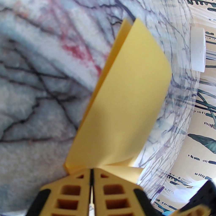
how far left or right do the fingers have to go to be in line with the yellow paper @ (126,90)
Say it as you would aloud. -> right: one inch
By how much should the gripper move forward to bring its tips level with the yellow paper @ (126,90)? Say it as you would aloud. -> one inch
